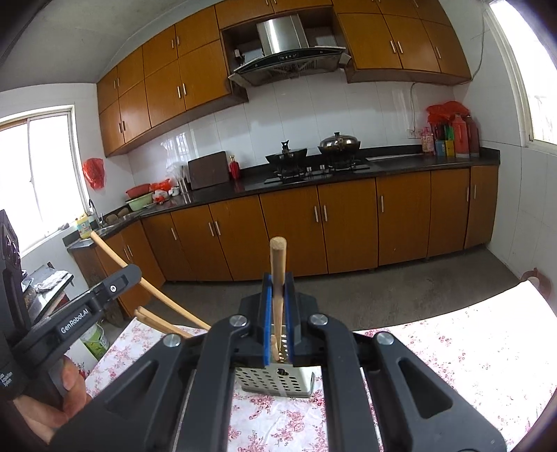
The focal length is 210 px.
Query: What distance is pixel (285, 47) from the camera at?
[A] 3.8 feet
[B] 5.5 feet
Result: [A] 3.8 feet
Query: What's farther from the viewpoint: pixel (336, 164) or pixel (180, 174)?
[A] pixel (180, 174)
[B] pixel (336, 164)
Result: [A] pixel (180, 174)
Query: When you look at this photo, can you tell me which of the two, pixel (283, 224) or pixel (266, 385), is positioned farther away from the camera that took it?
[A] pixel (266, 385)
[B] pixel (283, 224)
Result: [B] pixel (283, 224)
